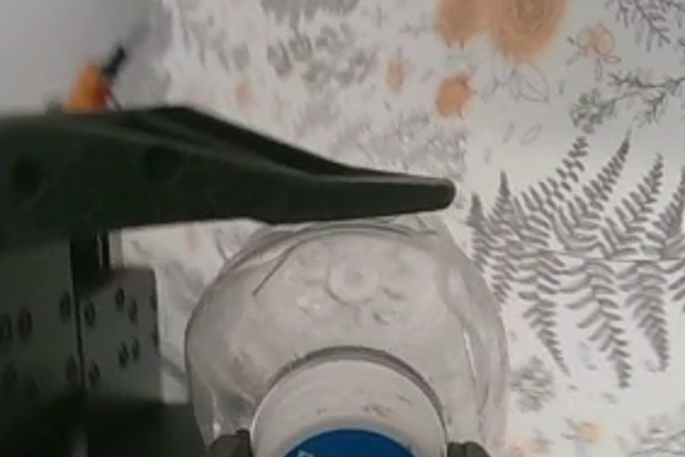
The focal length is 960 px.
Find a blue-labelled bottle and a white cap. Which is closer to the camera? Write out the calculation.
Blue-labelled bottle: pixel (319, 302), depth ≈ 17.6 cm
White cap: pixel (346, 429), depth ≈ 13.6 cm
Depths: 13.6 < 17.6
Closer: white cap
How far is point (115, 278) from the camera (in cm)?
23.4
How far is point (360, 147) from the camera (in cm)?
51.3
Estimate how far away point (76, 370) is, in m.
0.21
